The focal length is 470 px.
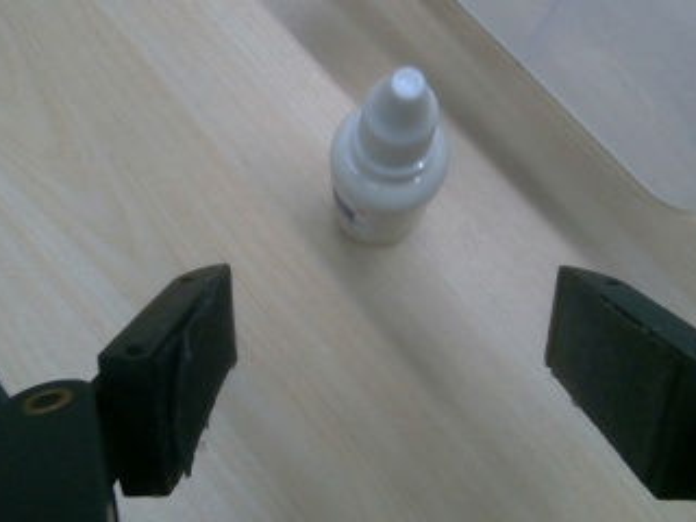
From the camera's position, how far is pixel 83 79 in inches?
6.94

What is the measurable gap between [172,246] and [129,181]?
3.0cm

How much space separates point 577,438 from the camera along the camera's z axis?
15.8 cm

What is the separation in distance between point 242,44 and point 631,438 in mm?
173

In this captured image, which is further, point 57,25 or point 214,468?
point 57,25

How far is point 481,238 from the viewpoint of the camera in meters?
0.17

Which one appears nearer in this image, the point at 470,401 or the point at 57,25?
the point at 470,401

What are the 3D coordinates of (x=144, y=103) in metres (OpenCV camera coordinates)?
(-0.076, -0.059, 0.175)

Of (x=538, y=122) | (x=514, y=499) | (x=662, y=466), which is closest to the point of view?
(x=662, y=466)

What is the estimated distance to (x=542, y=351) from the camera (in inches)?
6.39

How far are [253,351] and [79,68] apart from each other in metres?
0.13

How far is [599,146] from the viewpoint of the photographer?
174 millimetres

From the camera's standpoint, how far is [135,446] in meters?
0.07

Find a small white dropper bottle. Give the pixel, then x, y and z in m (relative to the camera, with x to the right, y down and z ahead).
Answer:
(388, 164), at (0.009, -0.022, 0.108)

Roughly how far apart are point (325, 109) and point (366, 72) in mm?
21

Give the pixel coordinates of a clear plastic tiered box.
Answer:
(649, 88)

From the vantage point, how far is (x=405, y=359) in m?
0.16

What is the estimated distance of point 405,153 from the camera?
103mm

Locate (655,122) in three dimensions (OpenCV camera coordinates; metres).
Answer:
(0.115, -0.051, 0.175)
